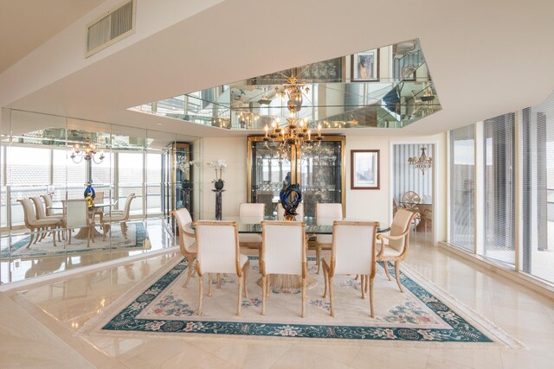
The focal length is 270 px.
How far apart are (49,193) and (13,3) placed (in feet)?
8.94

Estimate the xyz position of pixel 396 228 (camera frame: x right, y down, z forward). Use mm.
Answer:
(1584, 583, 3574)

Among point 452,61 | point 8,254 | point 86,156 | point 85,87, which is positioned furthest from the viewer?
point 86,156

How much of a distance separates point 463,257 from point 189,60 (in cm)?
516

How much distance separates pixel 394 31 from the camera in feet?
5.32

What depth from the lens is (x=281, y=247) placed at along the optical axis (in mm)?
2652

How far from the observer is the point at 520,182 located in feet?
12.1

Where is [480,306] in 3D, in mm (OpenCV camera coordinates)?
(2138, 1280, 2836)

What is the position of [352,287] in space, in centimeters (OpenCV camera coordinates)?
(95, 129, 338)

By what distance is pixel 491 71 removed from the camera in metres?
2.30

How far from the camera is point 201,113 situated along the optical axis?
470cm

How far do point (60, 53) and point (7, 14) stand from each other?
0.38 meters

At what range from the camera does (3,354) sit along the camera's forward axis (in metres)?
2.15

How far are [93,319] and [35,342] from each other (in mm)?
417

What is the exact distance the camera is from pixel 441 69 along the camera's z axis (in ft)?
7.45

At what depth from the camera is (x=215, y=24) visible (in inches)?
60.2

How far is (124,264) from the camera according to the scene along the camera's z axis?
4320 mm

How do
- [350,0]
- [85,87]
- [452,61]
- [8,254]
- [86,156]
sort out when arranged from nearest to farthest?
[350,0], [452,61], [85,87], [8,254], [86,156]

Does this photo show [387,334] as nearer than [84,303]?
Yes

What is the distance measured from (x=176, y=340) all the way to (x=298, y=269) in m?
1.22

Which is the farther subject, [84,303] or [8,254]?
[8,254]

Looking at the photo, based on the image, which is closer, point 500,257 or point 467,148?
point 500,257

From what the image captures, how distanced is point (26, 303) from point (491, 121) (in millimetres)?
6671
